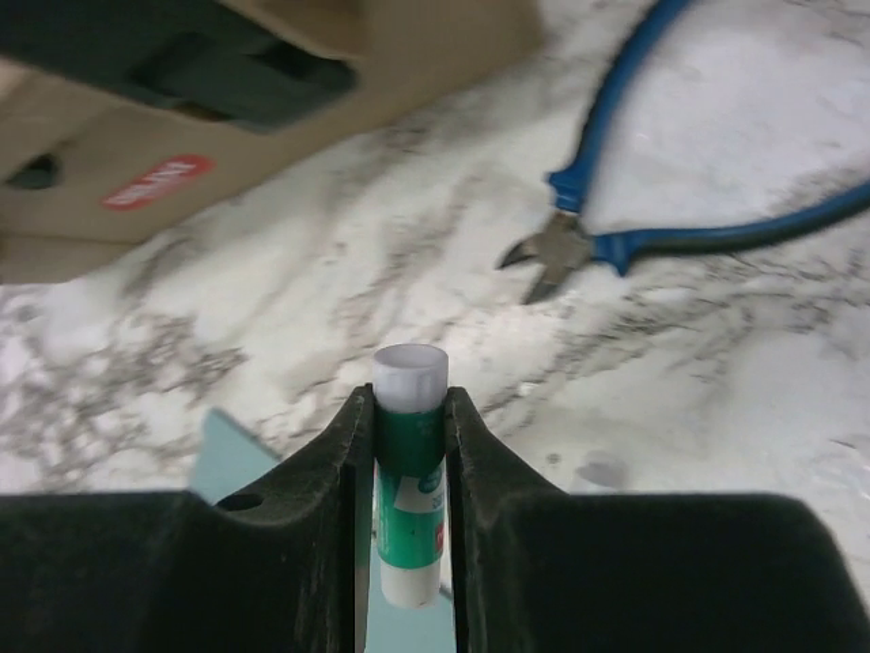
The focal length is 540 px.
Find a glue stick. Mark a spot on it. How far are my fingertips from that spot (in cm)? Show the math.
Where the fingertips would meet: pixel (418, 400), depth ≈ 14.9 cm
Glue stick: pixel (409, 370), depth ≈ 12.9 cm
Ahead = object depth - fingertip depth = 12.9 - 14.9 = -2.0 cm
Right of the fingertips ≈ -0.1 cm
Down from the fingertips ≈ -1.0 cm
Straight-line distance = sqrt(ahead^2 + right^2 + down^2) = sqrt((-2.0)^2 + (-0.1)^2 + (-1.0)^2) = 2.2 cm
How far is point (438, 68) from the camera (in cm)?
23.8
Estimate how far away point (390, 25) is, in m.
0.19
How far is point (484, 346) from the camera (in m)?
0.28
